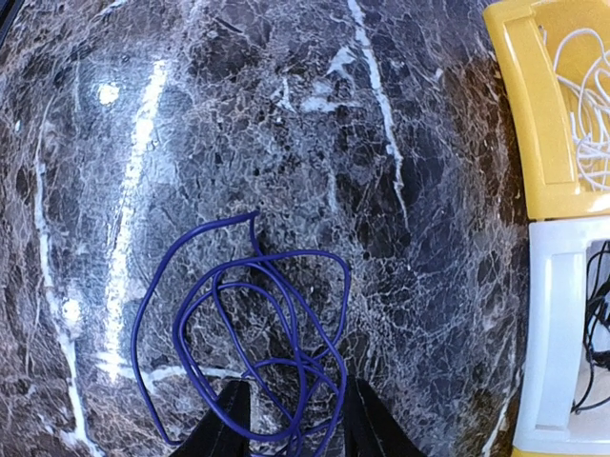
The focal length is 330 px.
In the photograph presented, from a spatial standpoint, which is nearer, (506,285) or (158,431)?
(158,431)

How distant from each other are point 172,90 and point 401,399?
0.181 meters

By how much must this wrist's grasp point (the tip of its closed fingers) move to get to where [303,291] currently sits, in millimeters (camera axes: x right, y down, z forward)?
(3, -26, 42)

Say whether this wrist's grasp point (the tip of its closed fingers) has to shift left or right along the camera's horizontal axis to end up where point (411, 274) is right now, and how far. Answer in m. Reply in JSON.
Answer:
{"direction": "right", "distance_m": 0.053}

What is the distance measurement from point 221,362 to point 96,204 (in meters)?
0.088

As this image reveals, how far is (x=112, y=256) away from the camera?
125mm

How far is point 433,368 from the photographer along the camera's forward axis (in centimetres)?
14.2

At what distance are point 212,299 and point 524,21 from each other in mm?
208

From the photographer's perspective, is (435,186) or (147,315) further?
(435,186)

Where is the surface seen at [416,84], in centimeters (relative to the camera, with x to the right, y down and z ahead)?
(6.3, -7.5, 15.0)

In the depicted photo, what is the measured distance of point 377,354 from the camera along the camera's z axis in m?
0.139

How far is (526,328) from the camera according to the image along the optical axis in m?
0.152

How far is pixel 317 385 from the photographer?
0.440 ft

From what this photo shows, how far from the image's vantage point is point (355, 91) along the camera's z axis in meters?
0.145

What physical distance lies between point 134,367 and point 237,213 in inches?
3.24

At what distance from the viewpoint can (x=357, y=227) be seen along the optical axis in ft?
0.461

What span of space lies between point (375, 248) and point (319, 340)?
47mm

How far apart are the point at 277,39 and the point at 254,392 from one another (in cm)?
16.4

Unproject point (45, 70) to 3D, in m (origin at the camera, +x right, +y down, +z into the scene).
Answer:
(-0.132, -0.083, 0.122)

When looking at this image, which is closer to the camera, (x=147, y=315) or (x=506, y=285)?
(x=147, y=315)

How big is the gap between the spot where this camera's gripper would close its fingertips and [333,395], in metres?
0.050

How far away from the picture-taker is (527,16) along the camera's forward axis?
4.53 inches

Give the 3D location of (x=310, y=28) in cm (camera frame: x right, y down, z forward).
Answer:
(0.7, -10.2, 14.4)

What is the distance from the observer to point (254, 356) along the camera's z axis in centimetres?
13.1

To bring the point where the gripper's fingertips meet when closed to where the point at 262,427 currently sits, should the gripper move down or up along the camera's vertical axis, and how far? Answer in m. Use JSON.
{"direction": "down", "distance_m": 0.038}
